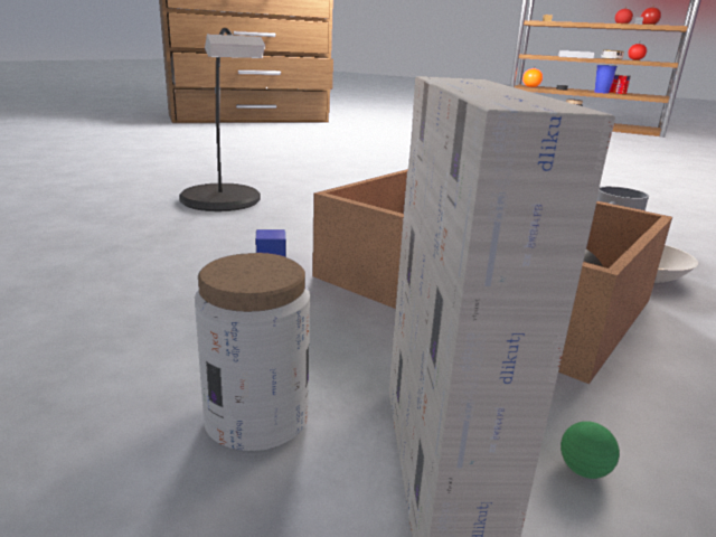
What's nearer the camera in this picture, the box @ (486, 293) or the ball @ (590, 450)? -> Checking the box @ (486, 293) against the ball @ (590, 450), the one with less depth is the box.
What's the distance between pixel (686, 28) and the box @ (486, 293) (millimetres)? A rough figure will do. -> The distance separating pixel (686, 28) and the box @ (486, 293) is roughly 2343 mm.
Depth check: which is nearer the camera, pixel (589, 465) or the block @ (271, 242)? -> Between pixel (589, 465) and the block @ (271, 242), the one more in the foreground is pixel (589, 465).
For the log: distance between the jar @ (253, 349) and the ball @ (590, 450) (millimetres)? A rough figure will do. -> Going straight from the jar @ (253, 349) to the ball @ (590, 450) covers 261 mm.
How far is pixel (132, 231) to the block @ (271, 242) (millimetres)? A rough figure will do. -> In the real scene, pixel (132, 231) and the block @ (271, 242) are separated by 280 mm, point to point.
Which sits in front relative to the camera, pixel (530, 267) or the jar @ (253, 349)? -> For pixel (530, 267) versus the jar @ (253, 349), closer to the camera is pixel (530, 267).
